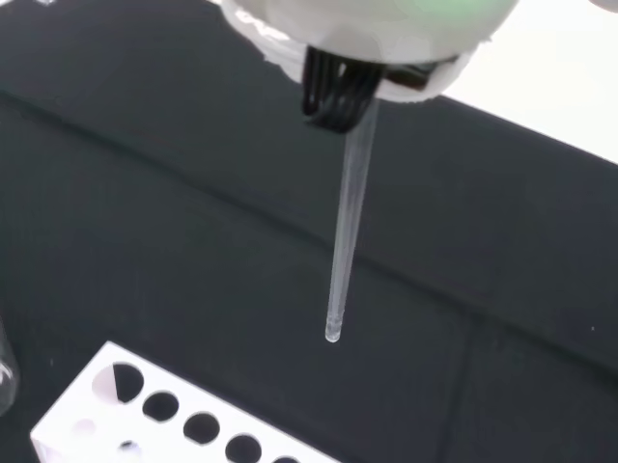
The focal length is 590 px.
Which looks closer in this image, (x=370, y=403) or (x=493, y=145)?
(x=370, y=403)

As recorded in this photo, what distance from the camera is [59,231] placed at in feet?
1.838

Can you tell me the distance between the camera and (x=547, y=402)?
20.83 inches

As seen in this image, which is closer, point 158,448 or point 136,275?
point 158,448

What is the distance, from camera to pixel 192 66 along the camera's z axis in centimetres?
77.6

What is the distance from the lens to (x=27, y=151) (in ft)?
2.034

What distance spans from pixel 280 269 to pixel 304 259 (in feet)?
0.092

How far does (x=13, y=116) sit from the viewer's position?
0.651 metres

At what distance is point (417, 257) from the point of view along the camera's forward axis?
619mm

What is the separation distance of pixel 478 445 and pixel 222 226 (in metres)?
0.312

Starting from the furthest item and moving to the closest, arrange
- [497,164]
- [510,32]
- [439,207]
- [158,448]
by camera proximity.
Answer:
[510,32] > [497,164] > [439,207] > [158,448]

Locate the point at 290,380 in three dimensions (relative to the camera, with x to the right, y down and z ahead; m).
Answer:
(-0.018, 0.126, 0.499)

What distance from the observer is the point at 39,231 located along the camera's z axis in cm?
55.6

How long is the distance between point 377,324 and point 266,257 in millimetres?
126

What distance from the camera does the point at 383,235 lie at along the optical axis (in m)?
0.631

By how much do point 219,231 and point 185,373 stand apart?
0.161 metres

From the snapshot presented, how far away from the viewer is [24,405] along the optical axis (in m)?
0.447

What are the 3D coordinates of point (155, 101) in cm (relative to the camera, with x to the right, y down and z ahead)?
(-18.7, -15.8, 71.3)

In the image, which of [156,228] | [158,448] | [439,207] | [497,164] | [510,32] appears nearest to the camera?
[158,448]

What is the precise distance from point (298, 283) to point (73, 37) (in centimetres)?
46.9

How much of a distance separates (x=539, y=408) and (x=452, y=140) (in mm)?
371

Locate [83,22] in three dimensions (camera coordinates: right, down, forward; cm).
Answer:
(-30.5, -28.2, 79.7)

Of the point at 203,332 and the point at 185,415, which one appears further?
the point at 203,332
